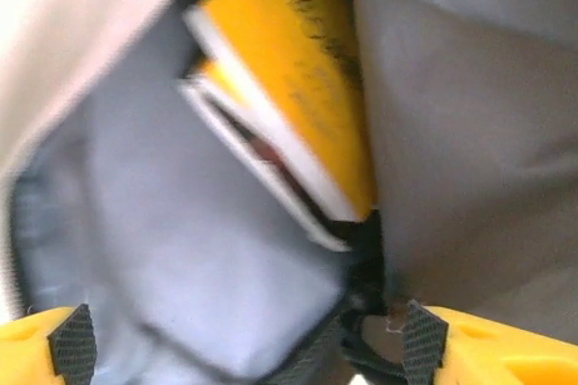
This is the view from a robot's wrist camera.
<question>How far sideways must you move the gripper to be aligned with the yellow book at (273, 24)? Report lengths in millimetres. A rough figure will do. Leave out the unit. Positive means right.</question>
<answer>+15</answer>
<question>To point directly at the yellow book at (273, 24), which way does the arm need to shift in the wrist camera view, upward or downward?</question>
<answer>up</answer>
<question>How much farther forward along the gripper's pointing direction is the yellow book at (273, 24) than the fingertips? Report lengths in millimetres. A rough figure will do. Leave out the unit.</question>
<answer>198</answer>
